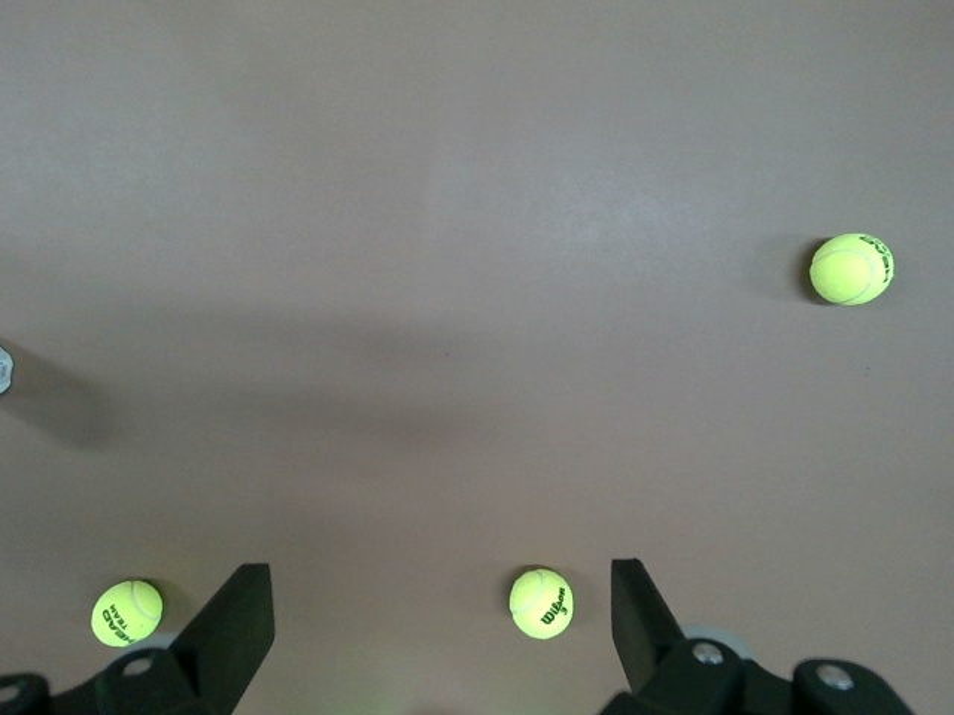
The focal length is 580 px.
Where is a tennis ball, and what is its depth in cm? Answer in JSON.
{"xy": [853, 268], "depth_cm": 51.8}
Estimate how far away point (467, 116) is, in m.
0.565
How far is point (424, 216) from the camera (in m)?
0.584
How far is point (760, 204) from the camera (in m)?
0.566
